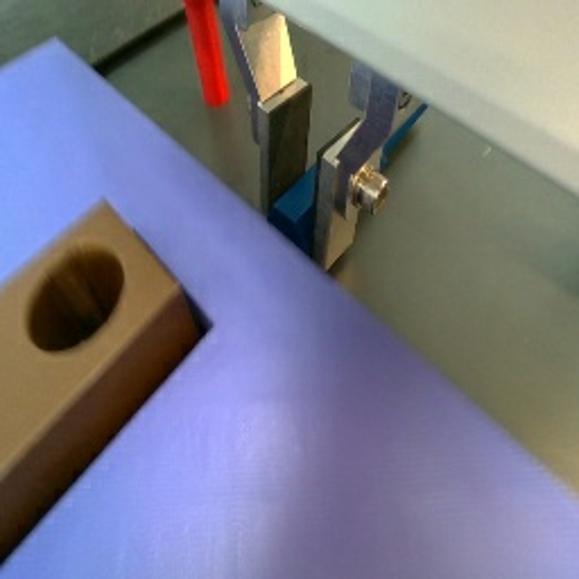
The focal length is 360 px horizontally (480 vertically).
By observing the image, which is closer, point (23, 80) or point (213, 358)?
point (213, 358)

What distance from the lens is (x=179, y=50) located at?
9.71 inches

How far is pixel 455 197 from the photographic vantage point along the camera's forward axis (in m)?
0.163

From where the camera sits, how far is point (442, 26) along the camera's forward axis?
0.200 feet

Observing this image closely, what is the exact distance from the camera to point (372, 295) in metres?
0.142

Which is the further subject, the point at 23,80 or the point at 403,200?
the point at 403,200

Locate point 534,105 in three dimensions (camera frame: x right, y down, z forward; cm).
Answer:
(4.0, -2.2, 5.6)

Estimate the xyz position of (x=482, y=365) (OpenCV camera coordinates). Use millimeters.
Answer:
(71, 20, 125)

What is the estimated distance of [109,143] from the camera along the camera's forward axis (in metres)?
0.109

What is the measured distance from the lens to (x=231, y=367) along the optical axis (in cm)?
7.2

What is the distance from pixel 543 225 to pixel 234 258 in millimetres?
143

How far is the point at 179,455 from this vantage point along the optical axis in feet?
0.211

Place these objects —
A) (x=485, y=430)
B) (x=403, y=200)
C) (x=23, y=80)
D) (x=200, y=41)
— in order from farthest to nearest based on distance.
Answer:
(x=200, y=41), (x=403, y=200), (x=23, y=80), (x=485, y=430)

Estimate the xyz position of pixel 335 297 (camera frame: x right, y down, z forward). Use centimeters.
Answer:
(1.2, 0.1, 7.8)

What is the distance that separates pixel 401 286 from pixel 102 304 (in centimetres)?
10.8

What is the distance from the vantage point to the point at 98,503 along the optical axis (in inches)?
2.42

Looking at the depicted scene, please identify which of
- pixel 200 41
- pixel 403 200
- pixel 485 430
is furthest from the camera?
pixel 200 41

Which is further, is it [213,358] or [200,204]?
[200,204]

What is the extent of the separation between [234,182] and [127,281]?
0.116 meters

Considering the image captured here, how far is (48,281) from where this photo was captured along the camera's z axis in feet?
0.243

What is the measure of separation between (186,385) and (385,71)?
0.062 m

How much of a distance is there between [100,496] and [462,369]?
0.378 feet
